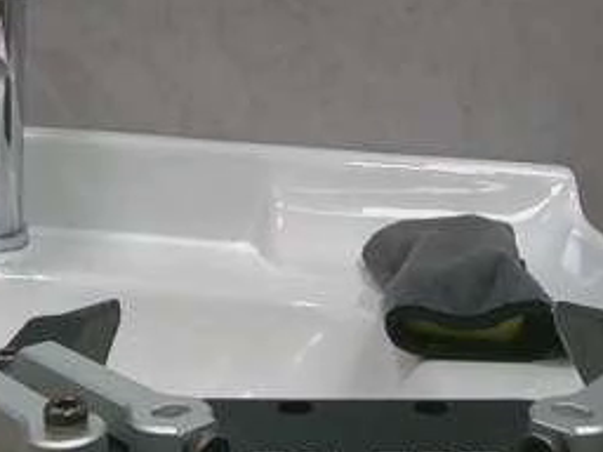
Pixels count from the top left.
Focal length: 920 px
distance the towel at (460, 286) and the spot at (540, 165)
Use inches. 8.5 in
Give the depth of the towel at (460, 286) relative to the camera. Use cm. 49.6 cm
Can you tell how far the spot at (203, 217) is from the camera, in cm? 65.9 cm
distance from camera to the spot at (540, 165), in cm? 67.8 cm
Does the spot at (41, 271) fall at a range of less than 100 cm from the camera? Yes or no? yes
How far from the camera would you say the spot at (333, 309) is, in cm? 57.2 cm
